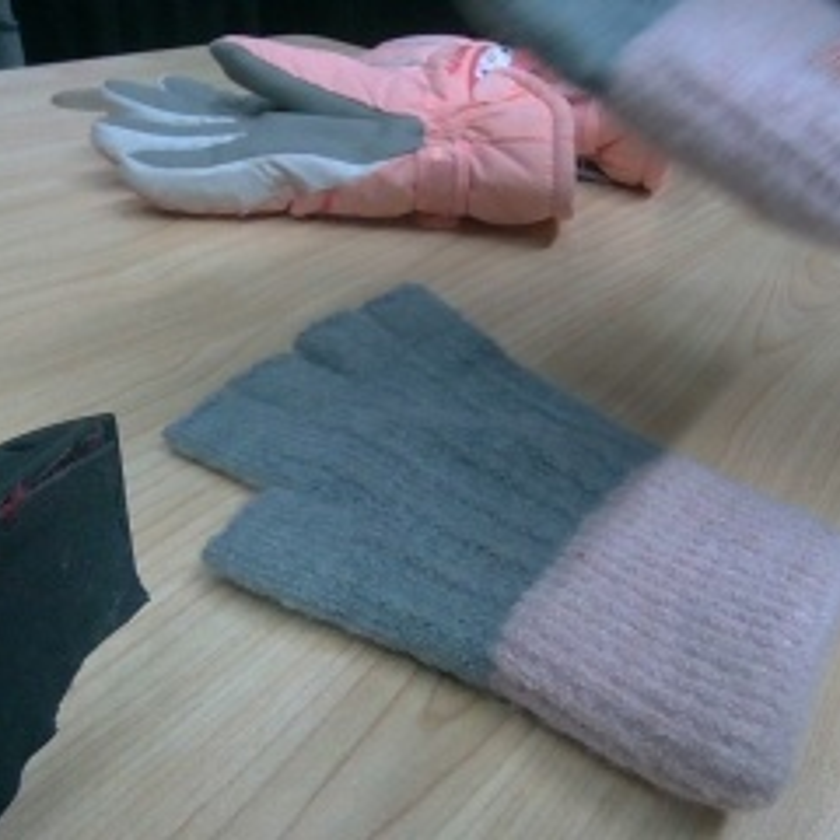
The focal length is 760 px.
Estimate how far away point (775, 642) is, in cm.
14.2
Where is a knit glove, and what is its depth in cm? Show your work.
Pixel: (470, 523)
Endpoints: (229, 389), (819, 672)
Apparent size = sqrt((819 - 229)^2 + (672 - 389)^2) = 654 px
Real size: about 15.2 cm
Distance from the camera = focal length * real size / apparent size = 760 * 15.2 / 654 = 17.7 cm
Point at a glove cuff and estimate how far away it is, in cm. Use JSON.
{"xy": [663, 638], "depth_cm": 14.2}
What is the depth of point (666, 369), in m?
0.251
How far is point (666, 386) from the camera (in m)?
0.242
